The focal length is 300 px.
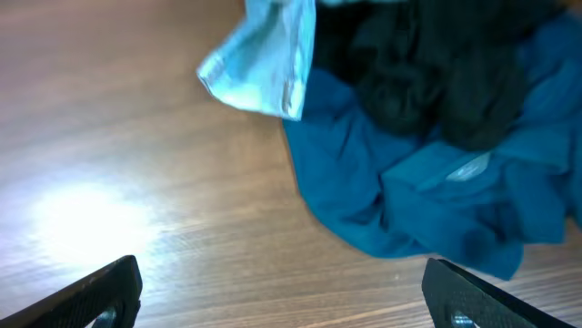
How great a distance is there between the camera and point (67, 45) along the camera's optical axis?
41.3 centimetres

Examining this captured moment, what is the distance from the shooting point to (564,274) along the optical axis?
0.933 ft

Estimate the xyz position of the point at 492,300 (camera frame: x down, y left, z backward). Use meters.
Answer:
(0.031, -0.047, -0.067)

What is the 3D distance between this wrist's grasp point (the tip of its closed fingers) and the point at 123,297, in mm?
48

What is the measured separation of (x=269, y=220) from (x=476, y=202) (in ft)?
0.69

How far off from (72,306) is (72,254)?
13.65 inches

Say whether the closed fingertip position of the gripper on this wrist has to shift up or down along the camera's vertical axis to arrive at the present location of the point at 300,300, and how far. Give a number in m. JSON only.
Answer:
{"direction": "down", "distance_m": 0.105}

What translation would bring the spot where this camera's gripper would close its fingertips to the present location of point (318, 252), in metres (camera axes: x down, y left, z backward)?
(0.060, -0.032, -0.217)

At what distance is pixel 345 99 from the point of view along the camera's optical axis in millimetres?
319

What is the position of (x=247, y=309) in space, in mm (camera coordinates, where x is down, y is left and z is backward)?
(151, 42, -303)

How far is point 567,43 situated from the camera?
0.29m

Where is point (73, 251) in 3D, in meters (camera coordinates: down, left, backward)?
(0.101, 0.248, -0.337)

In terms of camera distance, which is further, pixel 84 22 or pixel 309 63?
pixel 84 22

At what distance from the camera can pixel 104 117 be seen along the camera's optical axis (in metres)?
0.38

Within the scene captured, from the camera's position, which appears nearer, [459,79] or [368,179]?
[459,79]

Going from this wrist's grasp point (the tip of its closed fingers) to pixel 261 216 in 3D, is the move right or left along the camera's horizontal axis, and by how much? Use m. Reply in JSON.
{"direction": "left", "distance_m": 0.029}

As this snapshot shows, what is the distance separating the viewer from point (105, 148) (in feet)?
1.20

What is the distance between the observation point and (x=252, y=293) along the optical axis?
307 mm

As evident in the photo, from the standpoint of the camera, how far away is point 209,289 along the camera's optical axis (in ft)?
1.02

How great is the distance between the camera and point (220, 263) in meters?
0.32

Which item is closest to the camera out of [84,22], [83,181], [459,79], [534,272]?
[459,79]

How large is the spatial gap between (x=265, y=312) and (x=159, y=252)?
0.13 m

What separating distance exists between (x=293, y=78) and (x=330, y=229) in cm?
15.4

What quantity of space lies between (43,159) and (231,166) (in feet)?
0.81

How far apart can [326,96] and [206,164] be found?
0.523 feet

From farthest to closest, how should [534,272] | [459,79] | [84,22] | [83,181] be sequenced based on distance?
1. [84,22]
2. [83,181]
3. [534,272]
4. [459,79]
